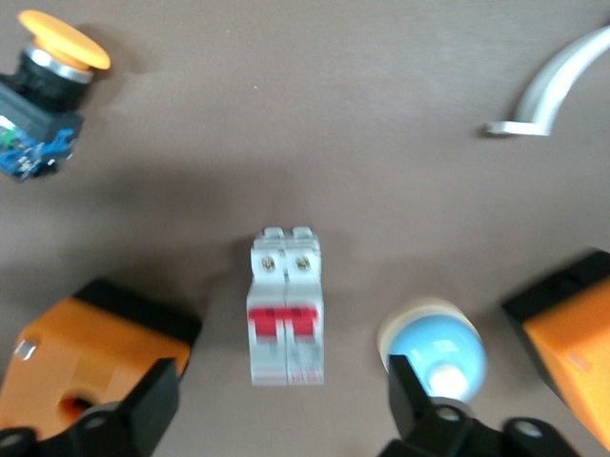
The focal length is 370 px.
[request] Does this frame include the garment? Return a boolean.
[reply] False
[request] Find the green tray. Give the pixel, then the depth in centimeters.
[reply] I can't tell, because I don't see any green tray.
